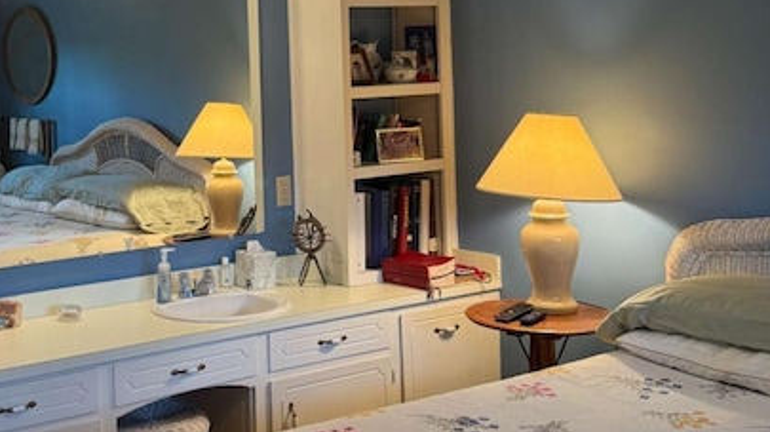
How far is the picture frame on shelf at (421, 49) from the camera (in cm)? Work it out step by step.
Edge pixels: (419, 24), (423, 82)
Actual size ~ 23.0 cm
Apparent size = sqrt((423 - 419)**2 + (82 - 24)**2) = 58 px
Focal length ~ 1130 px
Depth = focal length * actual size / apparent size = 1130 * 23.0 / 58 = 448.1 cm
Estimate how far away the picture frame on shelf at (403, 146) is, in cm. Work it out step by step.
Edge pixels: (375, 144), (423, 144)
Actual size ~ 18.5 cm
Apparent size = 423 - 375 = 48 px
Depth = focal length * actual size / apparent size = 1130 * 18.5 / 48 = 435.5 cm
